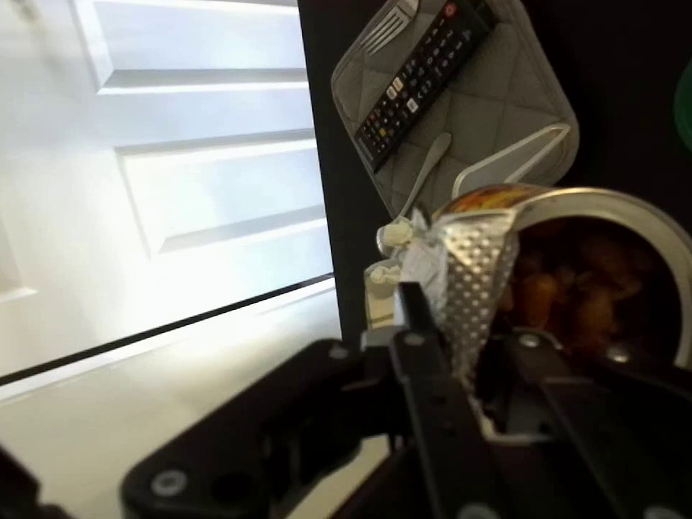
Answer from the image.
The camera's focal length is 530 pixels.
What depth would a depth sensor at the camera report for the spot at pixel <393, 115> in centimeters? Leave out the unit.
45.8
Which one is farther, camera-wise: the spot at pixel <49, 215> or the spot at pixel <569, 390>?
spot at pixel <49, 215>
Judge whether the spot at pixel <557, 346> lies more than 8 centimeters away from the camera.
yes
For my depth test, please say which of the spot at pixel <682, 254> and the spot at pixel <241, 102> is the farther object.
spot at pixel <241, 102>
How far are the spot at pixel <682, 254> and the spot at pixel <180, 59> from each other in centimeters? Leave out the unit.
104.4
